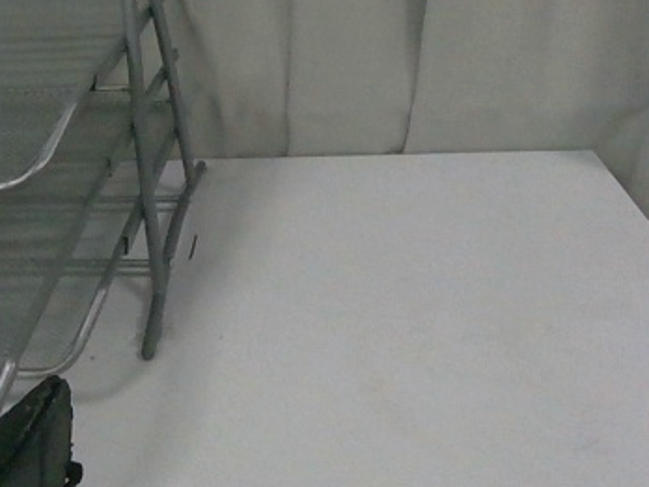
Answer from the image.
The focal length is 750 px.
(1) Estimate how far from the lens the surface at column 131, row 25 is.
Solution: 48.4 centimeters
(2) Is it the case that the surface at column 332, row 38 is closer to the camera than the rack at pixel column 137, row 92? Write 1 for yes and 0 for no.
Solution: 0
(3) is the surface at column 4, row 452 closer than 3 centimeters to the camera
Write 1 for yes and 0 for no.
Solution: 0
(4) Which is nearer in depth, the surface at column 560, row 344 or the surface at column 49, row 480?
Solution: the surface at column 49, row 480
